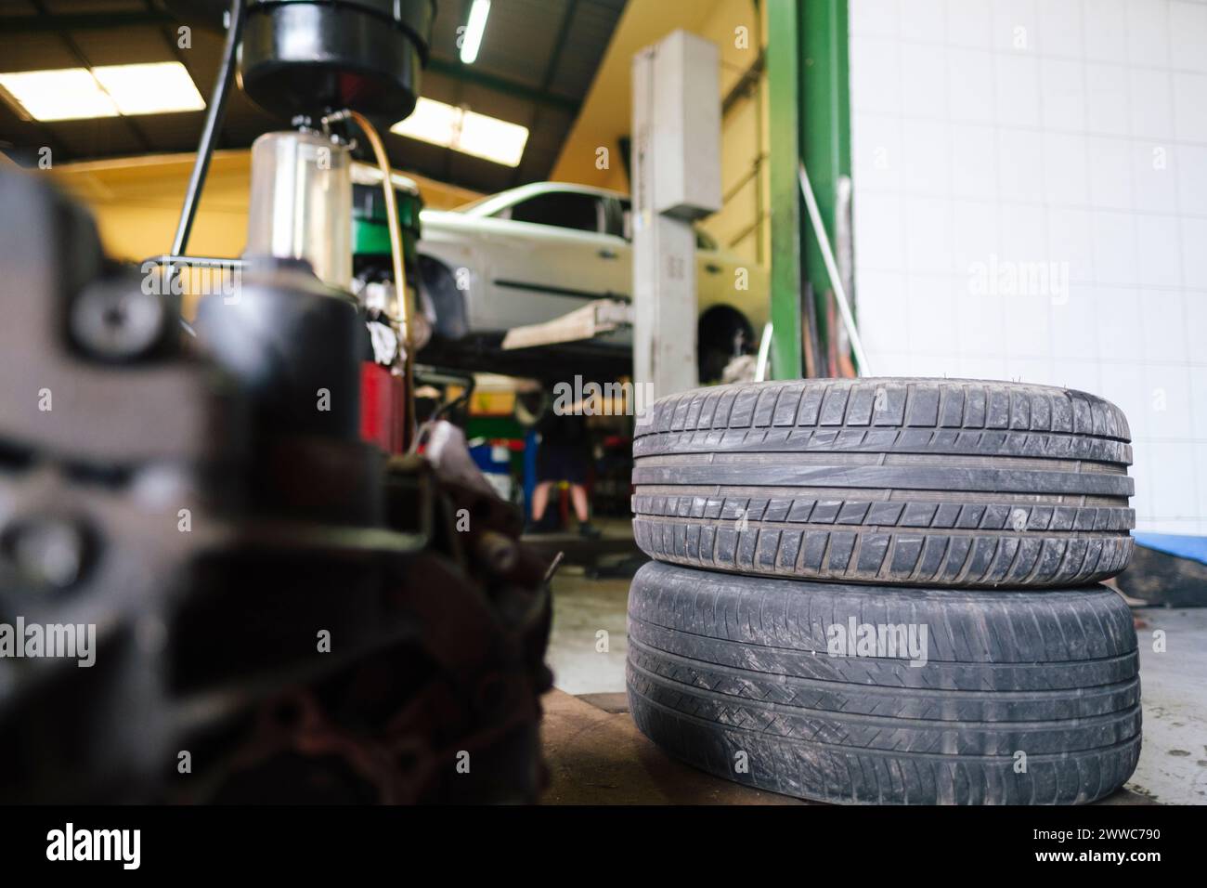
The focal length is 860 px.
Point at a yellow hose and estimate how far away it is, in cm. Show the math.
Location: (397, 271)
Edges: (361, 113), (409, 445)
Span in pixels = sqrt((409 - 361)**2 + (445 - 113)**2) = 335 px
Real span ~ 44.9 cm
Depth = focal length * real span / span in pixels = 860 * 44.9 / 335 = 115.3 cm
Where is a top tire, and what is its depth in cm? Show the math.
Location: (886, 482)
Edges: (632, 475), (1133, 489)
Span in pixels = sqrt((1133 - 632)**2 + (489 - 475)**2) = 501 px
Real span ~ 60.9 cm
Depth = focal length * real span / span in pixels = 860 * 60.9 / 501 = 104.5 cm
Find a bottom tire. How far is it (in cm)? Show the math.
Location: (888, 689)
Edges: (627, 663), (1137, 711)
Span in pixels = sqrt((1137 - 627)**2 + (711 - 663)**2) = 512 px
Real span ~ 60.1 cm
Depth = focal length * real span / span in pixels = 860 * 60.1 / 512 = 100.9 cm
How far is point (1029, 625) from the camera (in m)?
0.997
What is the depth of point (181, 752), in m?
0.524
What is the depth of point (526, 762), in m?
0.664
